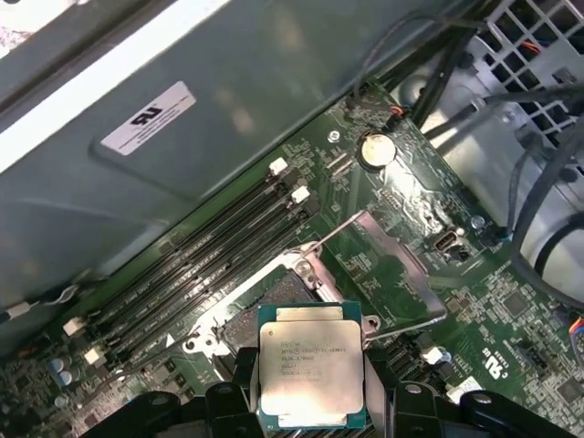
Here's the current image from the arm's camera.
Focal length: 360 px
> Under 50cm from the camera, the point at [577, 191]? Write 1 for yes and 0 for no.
1
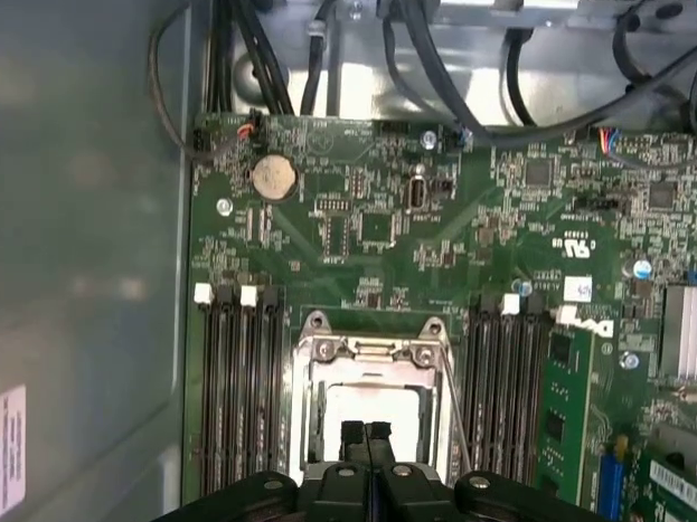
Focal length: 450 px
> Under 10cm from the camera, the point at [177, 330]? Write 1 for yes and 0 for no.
0
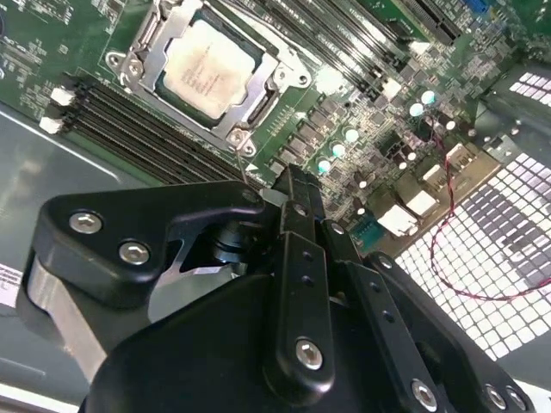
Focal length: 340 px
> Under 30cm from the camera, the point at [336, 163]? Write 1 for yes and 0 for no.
1
